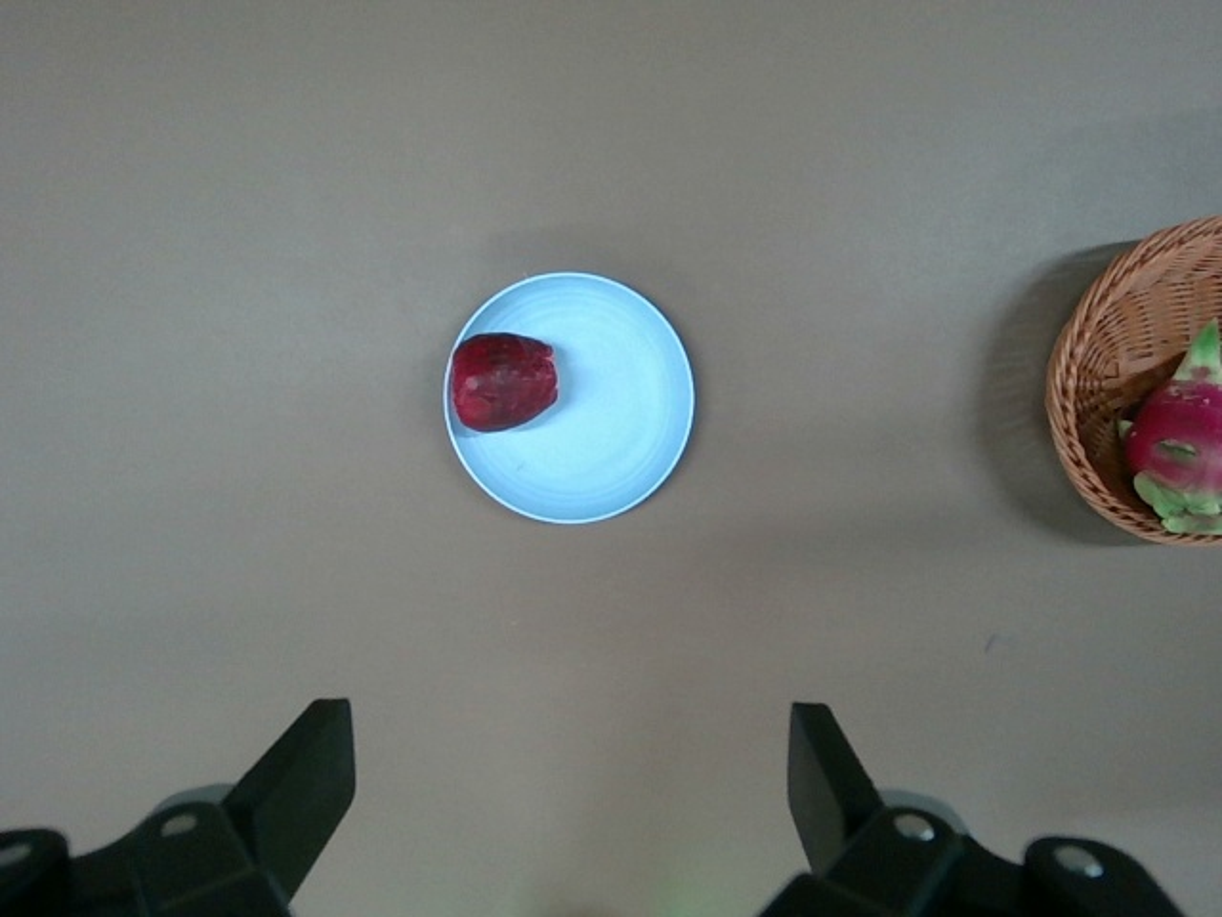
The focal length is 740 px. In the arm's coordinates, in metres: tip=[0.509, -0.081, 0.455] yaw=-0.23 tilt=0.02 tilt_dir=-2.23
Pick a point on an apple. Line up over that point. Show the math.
Apple: pixel (503, 379)
Going straight down, the gripper lands at: (609, 486)
Error right in the picture: about -0.074 m
Error up in the picture: about 0.088 m
Picture right, in the arm's axes = (cos(yaw), sin(yaw)) = (cos(-0.23), sin(-0.23)) = (0.974, -0.228)
Picture up, in the arm's axes = (-sin(yaw), cos(yaw)) = (0.228, 0.974)
Move = error right * picture right + error up * picture up = -0.074 * (0.974, -0.228) + 0.088 * (0.228, 0.974) = (-0.052, 0.103) m
Goal = tip + move = (0.509, -0.081) + (-0.052, 0.103) = (0.457, 0.022) m
Distance to move = sqrt((-0.052)^2 + 0.103^2) = 0.115 m
Already lined up (within 0.02 m)? 0.115 >= 0.02, so no
